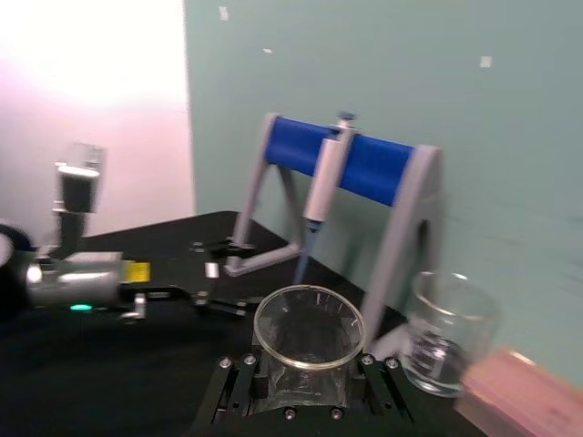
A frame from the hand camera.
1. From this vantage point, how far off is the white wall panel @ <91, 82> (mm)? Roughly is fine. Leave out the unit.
874
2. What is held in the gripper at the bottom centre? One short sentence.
It is a clear glass container, like a beaker.
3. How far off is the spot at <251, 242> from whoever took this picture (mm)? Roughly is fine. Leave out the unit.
758
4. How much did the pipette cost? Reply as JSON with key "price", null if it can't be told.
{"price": null}
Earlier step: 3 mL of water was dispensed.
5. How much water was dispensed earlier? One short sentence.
3 mL of water was dispensed.
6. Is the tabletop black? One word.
Yes
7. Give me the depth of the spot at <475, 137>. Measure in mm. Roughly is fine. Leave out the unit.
415
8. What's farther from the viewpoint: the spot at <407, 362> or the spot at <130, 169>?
spot at <130, 169>
